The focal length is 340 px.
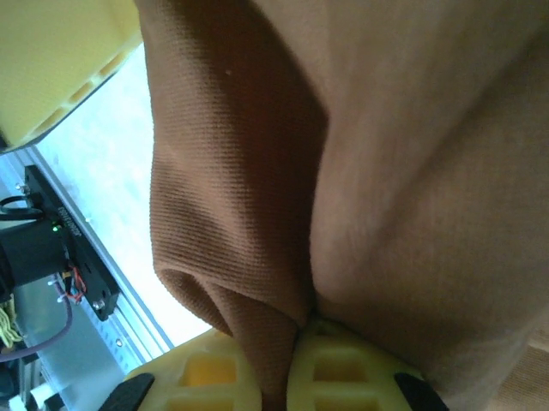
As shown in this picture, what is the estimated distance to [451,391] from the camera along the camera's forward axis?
0.07m

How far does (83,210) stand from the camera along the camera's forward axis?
34.7 centimetres

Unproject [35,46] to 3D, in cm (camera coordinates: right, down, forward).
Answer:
(-5.9, -4.0, 8.2)

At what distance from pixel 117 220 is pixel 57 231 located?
0.11 meters

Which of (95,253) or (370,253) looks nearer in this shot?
(370,253)

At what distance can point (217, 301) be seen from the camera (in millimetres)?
67

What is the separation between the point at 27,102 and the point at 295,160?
7.0 centimetres

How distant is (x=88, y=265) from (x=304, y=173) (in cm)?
35.6

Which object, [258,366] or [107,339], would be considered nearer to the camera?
[258,366]

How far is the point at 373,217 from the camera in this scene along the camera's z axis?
0.06 meters

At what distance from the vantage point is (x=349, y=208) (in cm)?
6.4

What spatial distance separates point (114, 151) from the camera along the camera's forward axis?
273 mm

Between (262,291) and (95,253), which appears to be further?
(95,253)

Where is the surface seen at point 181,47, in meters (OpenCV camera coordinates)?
(-0.017, -0.030, 0.062)

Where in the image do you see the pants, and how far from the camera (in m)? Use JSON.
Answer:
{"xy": [412, 170], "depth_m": 0.057}

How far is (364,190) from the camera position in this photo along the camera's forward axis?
2.42 inches

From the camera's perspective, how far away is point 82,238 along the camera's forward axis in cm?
36.4

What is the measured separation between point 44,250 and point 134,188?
163 millimetres
